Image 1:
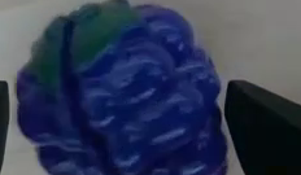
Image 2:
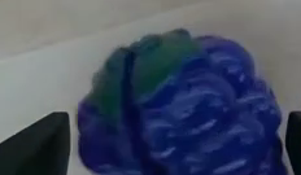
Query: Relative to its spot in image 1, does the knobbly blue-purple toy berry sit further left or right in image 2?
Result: right
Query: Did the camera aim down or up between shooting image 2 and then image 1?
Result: down
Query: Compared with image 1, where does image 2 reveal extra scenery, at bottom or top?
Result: top
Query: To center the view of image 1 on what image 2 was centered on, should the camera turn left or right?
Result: left
